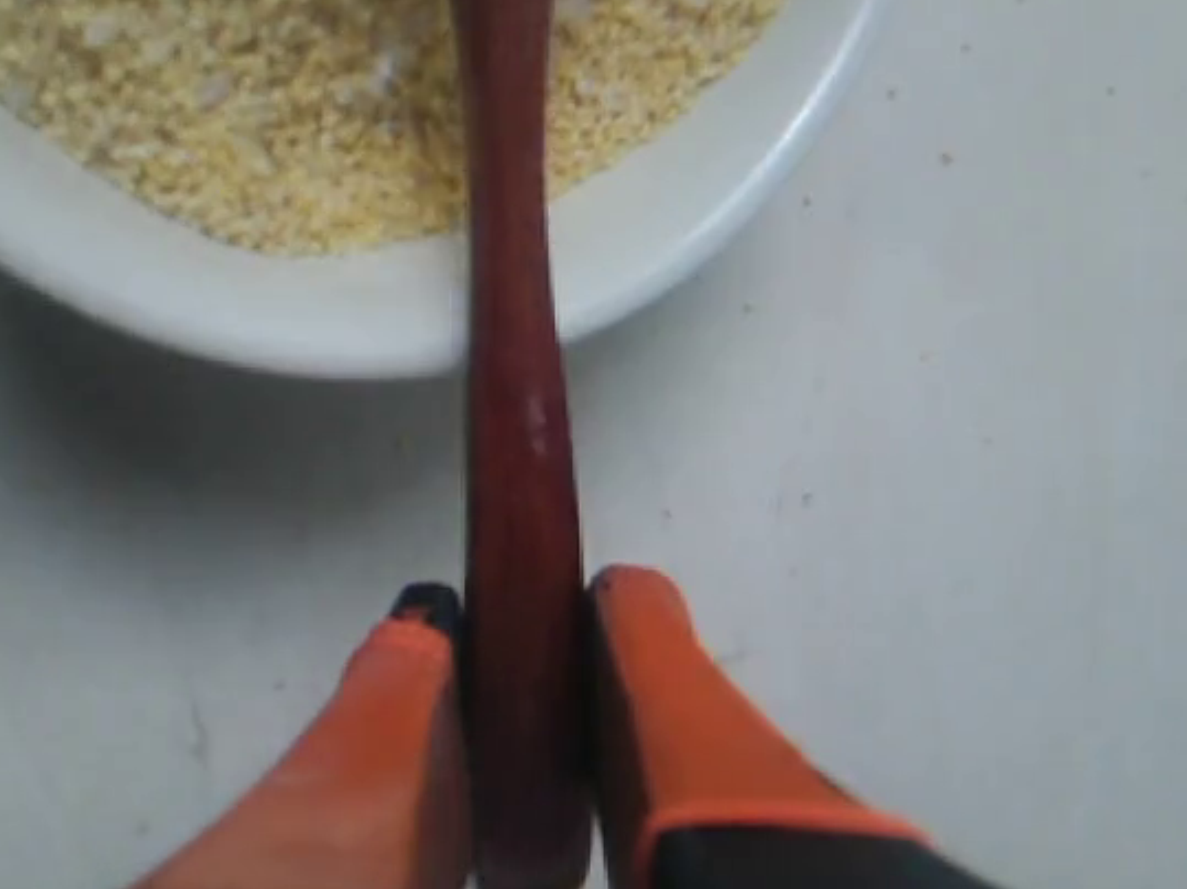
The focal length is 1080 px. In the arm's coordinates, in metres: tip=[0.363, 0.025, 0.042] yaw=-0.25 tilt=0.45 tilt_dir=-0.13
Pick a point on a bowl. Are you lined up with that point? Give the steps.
Bowl: pixel (697, 199)
Where the gripper would land: (359, 479)
Error right in the image ≈ 0.023 m
Error up in the image ≈ 0.051 m
Image right, in the arm's axes = (cos(yaw), sin(yaw)) = (cos(-0.25), sin(-0.25)) = (0.969, -0.247)
Image up, in the arm's axes = (-sin(yaw), cos(yaw)) = (0.247, 0.969)
Move = error right × image right + error up × image up = 0.023 × (0.969, -0.247) + 0.051 × (0.247, 0.969) = (0.035, 0.044) m
New position = tip + move = (0.363, 0.025) + (0.035, 0.044) = (0.398, 0.069) m
Length of the move = √(0.035² + 0.044²) = 0.056 m
Lined up (within 0.02 m)? 0.056 ≥ 0.02, so no
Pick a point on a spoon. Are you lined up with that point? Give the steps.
Spoon: pixel (516, 394)
Where the gripper would land: (359, 479)
Error right in the image ≈ -0.004 m
Error up in the image ≈ 0.034 m
Image right, in the arm's axes = (cos(yaw), sin(yaw)) = (cos(-0.25), sin(-0.25)) = (0.969, -0.247)
Image up, in the arm's axes = (-sin(yaw), cos(yaw)) = (0.247, 0.969)
Move = error right × image right + error up × image up = -0.004 × (0.969, -0.247) + 0.034 × (0.247, 0.969) = (0.005, 0.034) m
New position = tip + move = (0.363, 0.025) + (0.005, 0.034) = (0.368, 0.059) m
Length of the move = √(0.005² + 0.034²) = 0.034 m
Lined up (within 0.02 m)? 0.034 ≥ 0.02, so no
